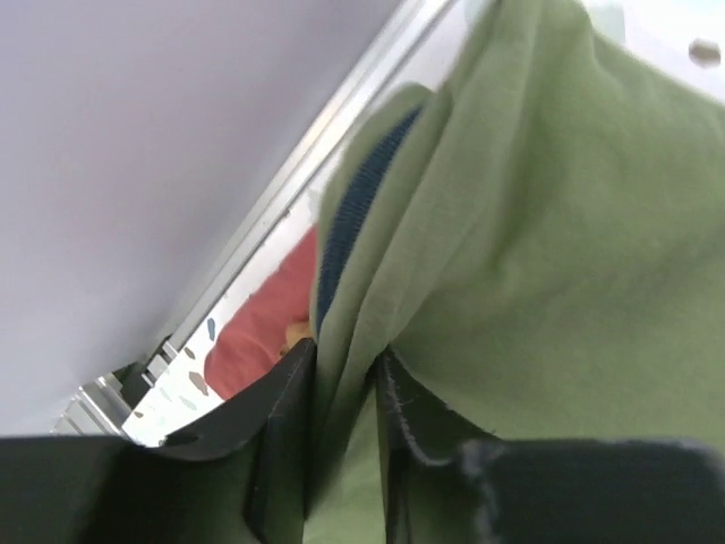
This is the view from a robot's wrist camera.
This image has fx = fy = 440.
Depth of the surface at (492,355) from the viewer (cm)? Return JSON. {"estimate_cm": 15.4}
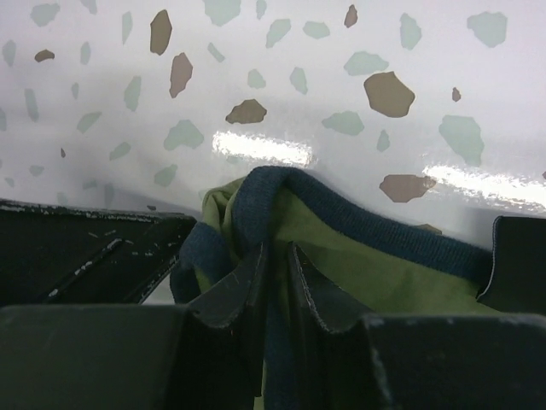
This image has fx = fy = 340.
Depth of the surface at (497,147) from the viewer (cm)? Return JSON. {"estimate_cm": 12.6}
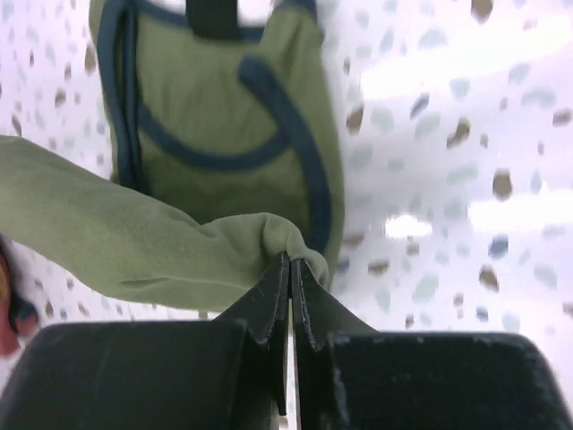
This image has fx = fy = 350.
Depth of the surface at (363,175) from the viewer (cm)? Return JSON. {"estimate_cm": 27.4}
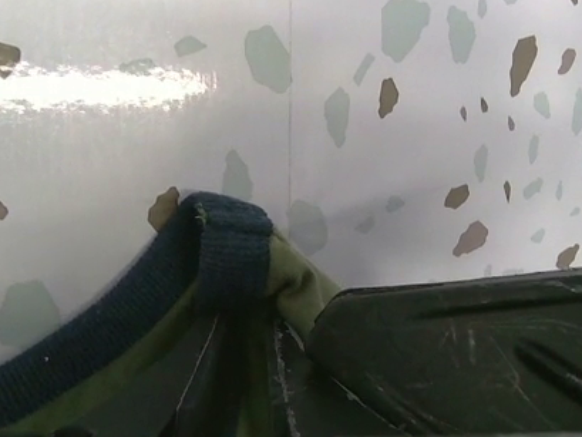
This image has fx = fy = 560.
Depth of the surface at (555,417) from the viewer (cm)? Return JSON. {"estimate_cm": 8.8}
